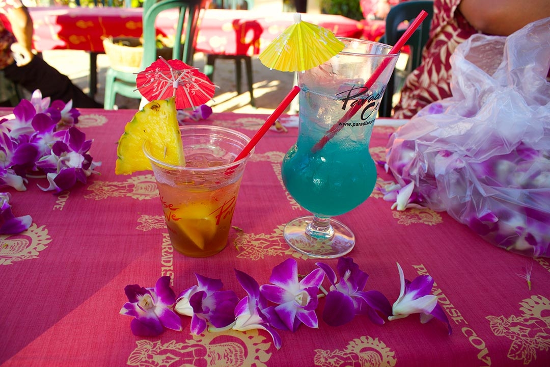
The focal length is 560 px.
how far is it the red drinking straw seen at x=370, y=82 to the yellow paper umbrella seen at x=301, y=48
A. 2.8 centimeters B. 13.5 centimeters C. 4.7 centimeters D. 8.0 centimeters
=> D
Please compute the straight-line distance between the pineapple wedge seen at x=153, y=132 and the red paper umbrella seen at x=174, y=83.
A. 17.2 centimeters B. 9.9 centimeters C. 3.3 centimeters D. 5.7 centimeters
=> D
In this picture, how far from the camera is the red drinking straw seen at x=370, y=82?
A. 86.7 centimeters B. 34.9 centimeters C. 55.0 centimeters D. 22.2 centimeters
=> C
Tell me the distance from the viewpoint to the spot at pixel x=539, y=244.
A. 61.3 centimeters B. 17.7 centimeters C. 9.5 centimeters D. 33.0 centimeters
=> A
